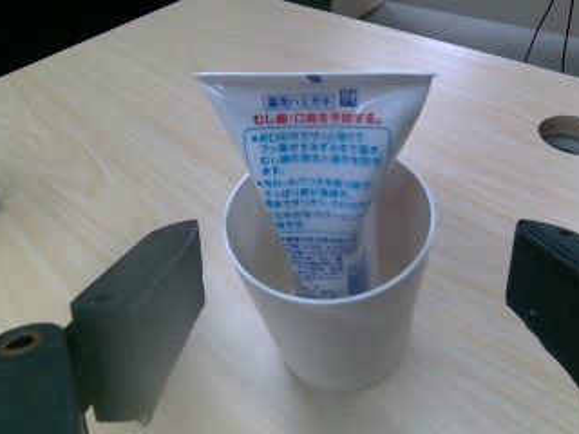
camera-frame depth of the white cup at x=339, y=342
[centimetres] about 14.0 centimetres
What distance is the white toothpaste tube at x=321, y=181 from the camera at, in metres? about 0.113 metres
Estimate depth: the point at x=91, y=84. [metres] about 0.452 metres
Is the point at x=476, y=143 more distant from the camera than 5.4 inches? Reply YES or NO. YES
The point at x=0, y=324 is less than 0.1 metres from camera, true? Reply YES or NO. NO
